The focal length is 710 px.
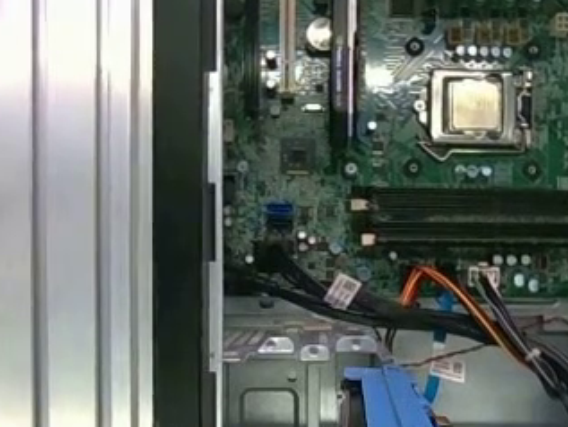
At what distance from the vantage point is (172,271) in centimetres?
28.7

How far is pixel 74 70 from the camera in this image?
478 millimetres

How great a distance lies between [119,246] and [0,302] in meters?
0.083

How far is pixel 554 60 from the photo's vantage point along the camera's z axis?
44.6 cm

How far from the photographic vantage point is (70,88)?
1.567ft

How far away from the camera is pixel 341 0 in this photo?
0.383 meters

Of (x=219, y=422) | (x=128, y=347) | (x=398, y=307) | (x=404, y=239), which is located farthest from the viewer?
(x=128, y=347)

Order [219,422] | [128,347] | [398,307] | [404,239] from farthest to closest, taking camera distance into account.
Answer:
[128,347], [404,239], [398,307], [219,422]

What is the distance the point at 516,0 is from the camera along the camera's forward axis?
1.474 feet

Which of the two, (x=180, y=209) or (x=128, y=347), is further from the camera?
(x=128, y=347)

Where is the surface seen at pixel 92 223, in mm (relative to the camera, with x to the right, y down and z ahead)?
(-121, 7, 469)

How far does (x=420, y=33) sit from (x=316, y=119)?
0.277ft

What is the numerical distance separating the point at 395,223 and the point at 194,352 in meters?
0.188

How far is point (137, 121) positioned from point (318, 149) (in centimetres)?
12.0

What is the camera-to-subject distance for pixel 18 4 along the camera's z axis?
1.587 ft

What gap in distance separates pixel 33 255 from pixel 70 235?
0.027 metres

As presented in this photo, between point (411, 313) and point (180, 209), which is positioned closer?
point (180, 209)

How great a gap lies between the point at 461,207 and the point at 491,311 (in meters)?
0.073

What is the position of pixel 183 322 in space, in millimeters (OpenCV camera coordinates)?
(-39, 43, 285)

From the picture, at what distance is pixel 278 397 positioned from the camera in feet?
1.480

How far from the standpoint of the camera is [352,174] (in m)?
0.444

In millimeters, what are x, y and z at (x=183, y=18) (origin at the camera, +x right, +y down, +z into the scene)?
(-39, -76, 295)
